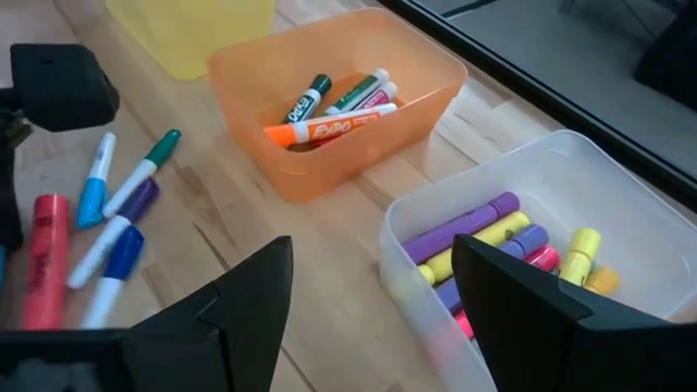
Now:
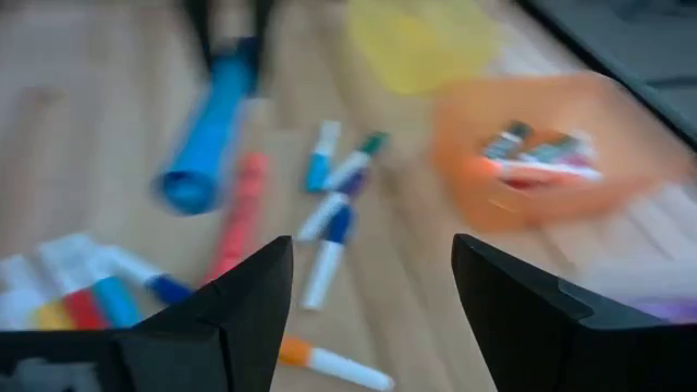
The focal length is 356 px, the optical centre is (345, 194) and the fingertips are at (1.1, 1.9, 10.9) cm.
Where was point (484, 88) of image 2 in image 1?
[262, 51]
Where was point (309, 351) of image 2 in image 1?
out of view
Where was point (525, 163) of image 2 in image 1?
[326, 118]
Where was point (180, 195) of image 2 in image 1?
out of view
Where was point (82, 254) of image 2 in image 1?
out of view
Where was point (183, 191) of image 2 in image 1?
out of view
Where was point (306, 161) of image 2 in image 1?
[81, 191]
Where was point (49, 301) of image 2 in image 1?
out of view
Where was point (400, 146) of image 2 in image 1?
[196, 139]
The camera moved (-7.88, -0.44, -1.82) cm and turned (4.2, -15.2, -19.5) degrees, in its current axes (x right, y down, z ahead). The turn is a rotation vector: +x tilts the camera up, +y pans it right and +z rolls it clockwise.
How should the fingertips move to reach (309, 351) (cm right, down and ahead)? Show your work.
Match in image 1: out of view, so can't triangulate
Depth ≈ 21.7 cm
Right of the camera = (x − centre x) × depth / focal length = (309 − 345) × 21.7 / 356 = -2.2 cm
Down from the camera = (y − centre y) × depth / focal length = (351 − 194) × 21.7 / 356 = 9.6 cm
Offset = (right, down, depth) − fingertips = (-2.2, 9.6, 21.7) − (1.1, 1.9, 10.9) = (-3.3, 7.7, 10.8) cm
Between the fingers? no
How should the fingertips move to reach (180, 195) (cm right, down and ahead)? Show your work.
Match in image 1: out of view, so can't triangulate
Depth ≈ 9.9 cm
Right of the camera = (x − centre x) × depth / focal length = (180 − 345) × 9.9 / 356 = -4.6 cm
Down from the camera = (y − centre y) × depth / focal length = (195 − 194) × 9.9 / 356 = 0.0 cm
Offset = (right, down, depth) − fingertips = (-4.6, 0.0, 9.9) − (1.1, 1.9, 10.9) = (-5.7, -1.9, -1.0) cm
Between the fingers? no
